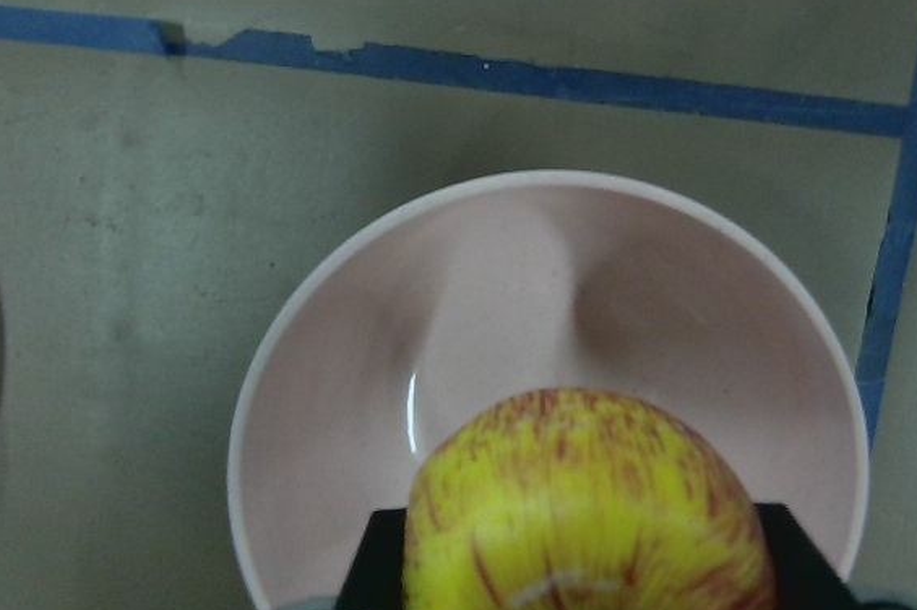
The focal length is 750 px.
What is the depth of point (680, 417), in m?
0.238
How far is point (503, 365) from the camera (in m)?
0.242
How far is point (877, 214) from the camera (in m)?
0.236
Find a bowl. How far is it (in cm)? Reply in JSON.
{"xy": [503, 284], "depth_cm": 23.7}
